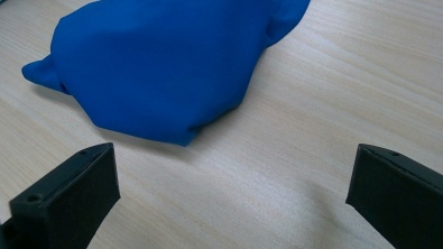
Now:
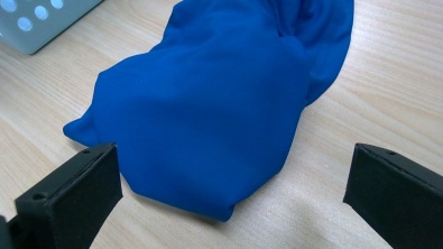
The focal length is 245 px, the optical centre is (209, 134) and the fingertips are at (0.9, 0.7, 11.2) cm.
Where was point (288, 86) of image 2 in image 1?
[248, 16]
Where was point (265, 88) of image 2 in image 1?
[223, 16]
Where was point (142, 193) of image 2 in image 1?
[104, 125]
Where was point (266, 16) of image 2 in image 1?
out of view
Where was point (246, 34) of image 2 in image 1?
out of view
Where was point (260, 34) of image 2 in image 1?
out of view
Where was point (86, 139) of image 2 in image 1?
[47, 79]
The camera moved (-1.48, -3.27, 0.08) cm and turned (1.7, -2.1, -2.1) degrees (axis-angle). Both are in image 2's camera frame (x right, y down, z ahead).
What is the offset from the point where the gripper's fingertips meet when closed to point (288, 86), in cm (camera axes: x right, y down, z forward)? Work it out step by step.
Match in image 1: (248, 16)
Lens distortion: small
Corrected for the turn = (248, 16) rotated by (-1.7, 2.1, 2.1) degrees = (261, 26)
Shift in y = 26 − 86 = -60 px
Pixels from centre = 26 − 134 = -108 px
Depth = (focal length × move down − pixels from centre × move ahead) ÷ shift = (245 × (-3.27) − (-108) × 0.08) ÷ (-60) = (-801.15 − (-8.64)) ÷ (-60) = -792.51 ÷ (-60) = 13.2 cm
Right of the camera = (x − centre x) × depth ÷ focal length = (288 − 209) × 13.2 ÷ 245 = 4.3 cm
Down from the camera = (y − centre y) × depth ÷ focal length = (86 − 134) × 13.2 ÷ 245 = -2.6 cm
From the fingertips = (right, down, depth) − fingertips = (4.3, -2.6, 13.2) − (0.9, 0.7, 11.2) = (3.4, -3.3, 2.0) cm
Between the fingers? no
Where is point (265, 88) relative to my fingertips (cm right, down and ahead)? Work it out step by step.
Match in image 1: (223, 16)
Lens distortion: small
Corrected for the turn = (223, 16) rotated by (-1.7, 2.1, 2.1) degrees = (236, 25)
Shift in y = 25 − 88 = -63 px
Pixels from centre = 25 − 134 = -109 px
Depth = (focal length × move down − pixels from centre × move ahead) ÷ shift = (245 × (-3.27) − (-109) × 0.08) ÷ (-63) = (-801.15 − (-8.72)) ÷ (-63) = -792.43 ÷ (-63) = 12.6 cm
Right of the camera = (x − centre x) × depth ÷ focal length = (265 − 209) × 12.6 ÷ 245 = 2.9 cm
Down from the camera = (y − centre y) × depth ÷ focal length = (88 − 134) × 12.6 ÷ 245 = -2.4 cm
From the fingertips = (right, down, depth) − fingertips = (2.9, -2.4, 12.6) − (0.9, 0.7, 11.2) = (2.0, -3.1, 1.4) cm
Between the fingers? no
